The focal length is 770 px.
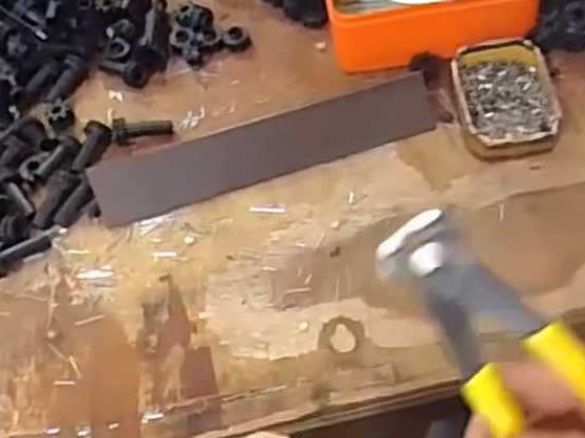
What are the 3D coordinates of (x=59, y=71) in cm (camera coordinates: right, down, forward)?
(-16.0, -10.2, 56.3)

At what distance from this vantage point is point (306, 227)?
0.47 m

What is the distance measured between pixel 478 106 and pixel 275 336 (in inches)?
7.96

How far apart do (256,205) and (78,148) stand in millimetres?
126

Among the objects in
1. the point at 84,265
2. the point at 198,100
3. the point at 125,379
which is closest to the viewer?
the point at 125,379

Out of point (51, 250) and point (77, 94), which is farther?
point (77, 94)

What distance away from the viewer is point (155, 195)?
495mm

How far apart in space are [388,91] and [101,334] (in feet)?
0.75

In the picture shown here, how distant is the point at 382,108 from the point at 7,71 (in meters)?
0.26

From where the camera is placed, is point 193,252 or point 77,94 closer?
point 193,252

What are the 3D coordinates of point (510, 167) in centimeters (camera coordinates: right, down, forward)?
(13.5, -3.3, 46.6)

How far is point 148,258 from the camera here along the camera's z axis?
478mm

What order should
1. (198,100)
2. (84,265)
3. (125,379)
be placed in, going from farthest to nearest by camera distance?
(198,100) > (84,265) > (125,379)

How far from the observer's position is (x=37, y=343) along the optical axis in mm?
457

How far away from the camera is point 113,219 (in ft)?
1.62

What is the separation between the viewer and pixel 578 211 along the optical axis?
0.45 metres

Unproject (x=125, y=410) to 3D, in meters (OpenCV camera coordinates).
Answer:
(-0.090, 0.104, 0.425)

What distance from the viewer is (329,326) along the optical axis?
43.1cm

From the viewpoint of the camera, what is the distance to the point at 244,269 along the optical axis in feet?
1.52

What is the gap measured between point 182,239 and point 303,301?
0.09 m

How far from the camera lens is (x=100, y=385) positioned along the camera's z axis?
0.43 m

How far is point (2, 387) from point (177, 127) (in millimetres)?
197

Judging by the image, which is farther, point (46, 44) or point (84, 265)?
point (46, 44)
